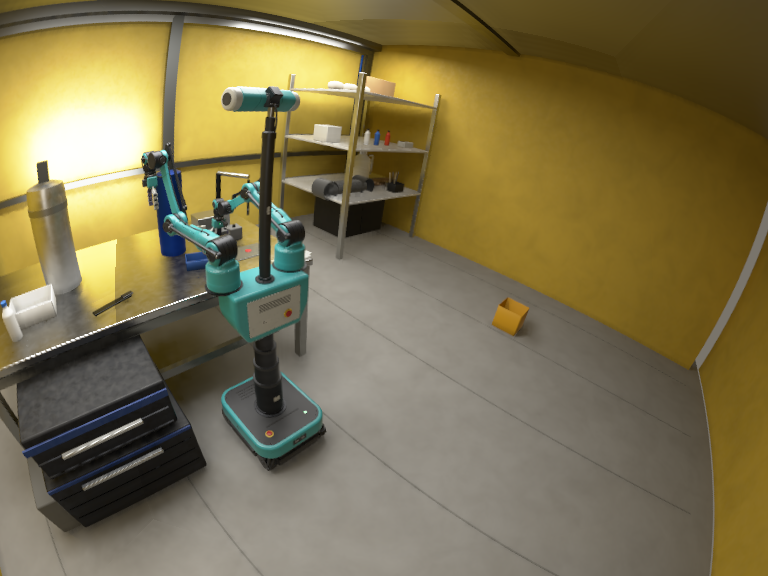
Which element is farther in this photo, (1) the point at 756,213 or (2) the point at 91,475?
(1) the point at 756,213

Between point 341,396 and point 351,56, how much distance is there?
5233 mm

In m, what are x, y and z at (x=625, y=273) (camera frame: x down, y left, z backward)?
(-0.182, -3.039, -3.565)

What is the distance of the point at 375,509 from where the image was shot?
1.63 m

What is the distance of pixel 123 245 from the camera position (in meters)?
2.04

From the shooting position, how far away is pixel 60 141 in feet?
7.44

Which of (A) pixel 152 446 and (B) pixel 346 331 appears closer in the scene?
(A) pixel 152 446

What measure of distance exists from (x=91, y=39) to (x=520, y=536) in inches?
223.42

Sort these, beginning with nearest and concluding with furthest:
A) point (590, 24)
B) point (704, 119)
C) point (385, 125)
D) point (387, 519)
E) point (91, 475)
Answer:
1. point (91, 475)
2. point (387, 519)
3. point (590, 24)
4. point (704, 119)
5. point (385, 125)

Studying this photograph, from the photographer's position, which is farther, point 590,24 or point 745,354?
point 745,354

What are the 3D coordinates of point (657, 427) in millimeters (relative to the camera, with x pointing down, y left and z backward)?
(1313, -2574, -2306)

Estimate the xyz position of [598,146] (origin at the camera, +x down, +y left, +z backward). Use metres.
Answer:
(-1.719, -2.605, -3.345)

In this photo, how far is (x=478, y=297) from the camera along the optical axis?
13.163 feet

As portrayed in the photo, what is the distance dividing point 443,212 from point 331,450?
4016mm

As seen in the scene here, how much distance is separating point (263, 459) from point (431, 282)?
2976 millimetres

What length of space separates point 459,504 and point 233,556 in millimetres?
1289

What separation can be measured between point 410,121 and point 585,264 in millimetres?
3360

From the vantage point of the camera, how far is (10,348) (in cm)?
94.8

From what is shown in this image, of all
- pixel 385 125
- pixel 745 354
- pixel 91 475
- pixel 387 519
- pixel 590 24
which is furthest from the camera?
pixel 385 125

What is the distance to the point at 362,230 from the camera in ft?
17.11

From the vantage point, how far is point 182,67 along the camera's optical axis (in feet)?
9.86

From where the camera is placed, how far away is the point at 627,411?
8.185ft

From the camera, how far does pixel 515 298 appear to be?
4148 millimetres
